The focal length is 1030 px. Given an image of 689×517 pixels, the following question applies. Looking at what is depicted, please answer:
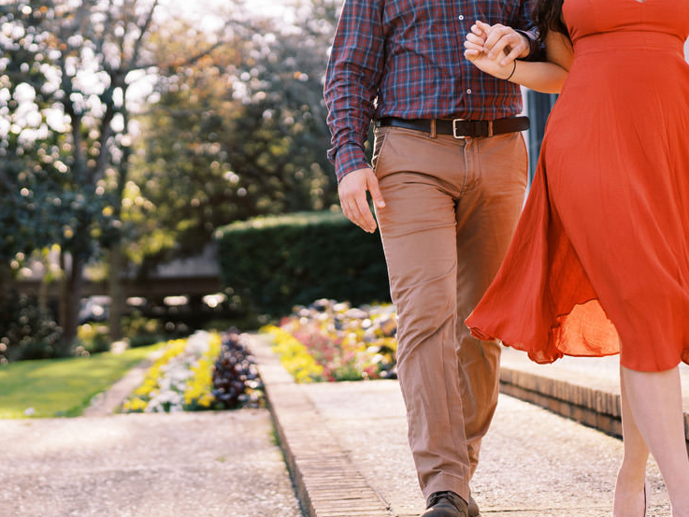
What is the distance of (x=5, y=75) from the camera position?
50.8 feet

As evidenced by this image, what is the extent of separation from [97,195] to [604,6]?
47.3 feet

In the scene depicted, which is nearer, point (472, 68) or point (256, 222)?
point (472, 68)

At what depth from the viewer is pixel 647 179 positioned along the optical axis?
2447 mm

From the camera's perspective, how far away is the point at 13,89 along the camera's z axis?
15588 mm

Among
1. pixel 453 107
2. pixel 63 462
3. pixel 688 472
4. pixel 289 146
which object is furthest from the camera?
pixel 289 146

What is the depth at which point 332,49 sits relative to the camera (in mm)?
2938

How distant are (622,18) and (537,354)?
83 centimetres

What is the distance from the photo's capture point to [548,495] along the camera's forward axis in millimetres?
3308

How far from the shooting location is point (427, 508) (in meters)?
2.68

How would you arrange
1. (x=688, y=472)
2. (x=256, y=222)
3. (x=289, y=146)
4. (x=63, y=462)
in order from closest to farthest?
1. (x=688, y=472)
2. (x=63, y=462)
3. (x=256, y=222)
4. (x=289, y=146)

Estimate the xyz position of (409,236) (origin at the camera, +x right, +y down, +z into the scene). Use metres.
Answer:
(0.17, -0.06, 2.78)

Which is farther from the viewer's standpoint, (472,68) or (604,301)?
(472,68)

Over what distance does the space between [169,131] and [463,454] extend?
25.6m

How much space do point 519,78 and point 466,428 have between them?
39.1 inches

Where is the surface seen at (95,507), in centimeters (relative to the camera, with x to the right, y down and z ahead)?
(-91, 90, 376)

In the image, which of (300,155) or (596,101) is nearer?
(596,101)

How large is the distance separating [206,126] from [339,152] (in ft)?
82.3

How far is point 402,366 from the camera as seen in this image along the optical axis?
2.79 meters

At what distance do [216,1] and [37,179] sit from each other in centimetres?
758

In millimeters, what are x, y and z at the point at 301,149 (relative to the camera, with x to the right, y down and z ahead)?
(-1146, -2904, 27228)

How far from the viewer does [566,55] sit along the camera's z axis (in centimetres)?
275

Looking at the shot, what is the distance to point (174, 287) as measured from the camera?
38.1m
